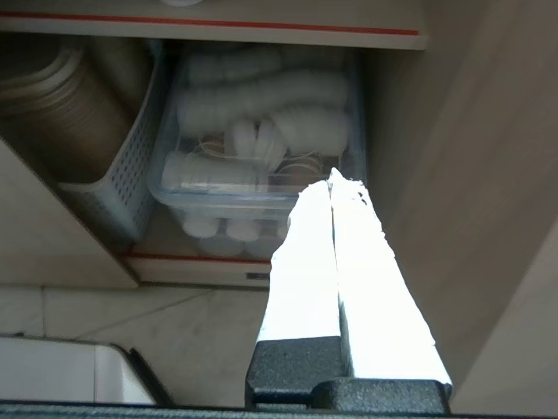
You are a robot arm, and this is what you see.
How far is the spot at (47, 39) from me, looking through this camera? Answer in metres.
~0.484 m
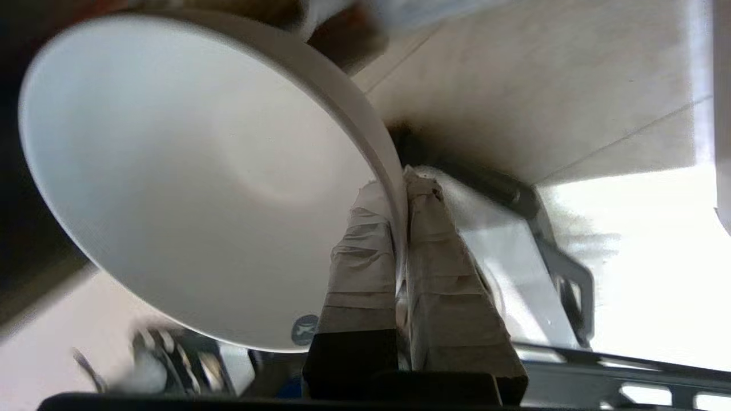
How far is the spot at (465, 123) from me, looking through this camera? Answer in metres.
~0.681 m
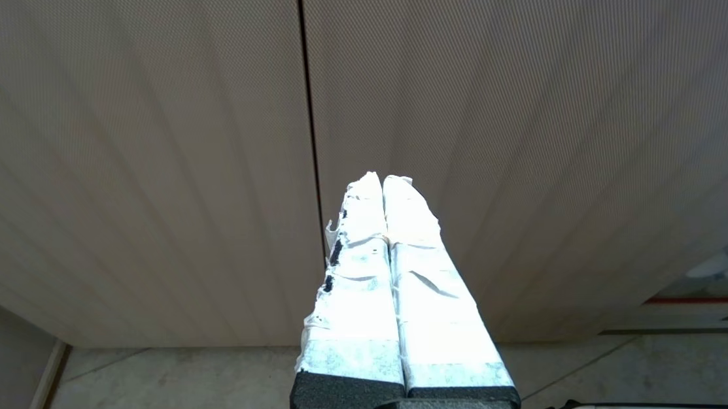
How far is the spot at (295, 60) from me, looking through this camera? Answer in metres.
~0.238 m
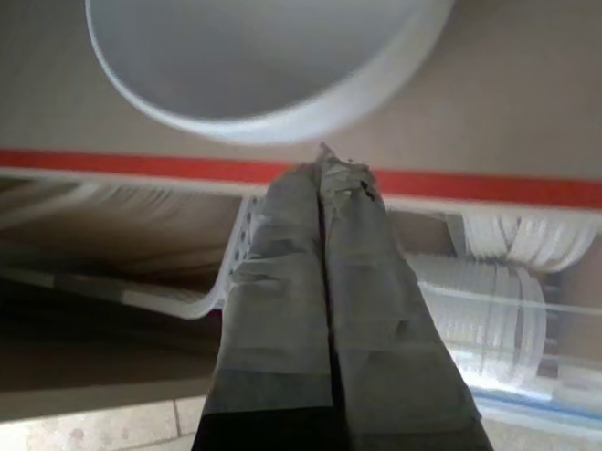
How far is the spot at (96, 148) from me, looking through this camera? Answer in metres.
~0.249 m
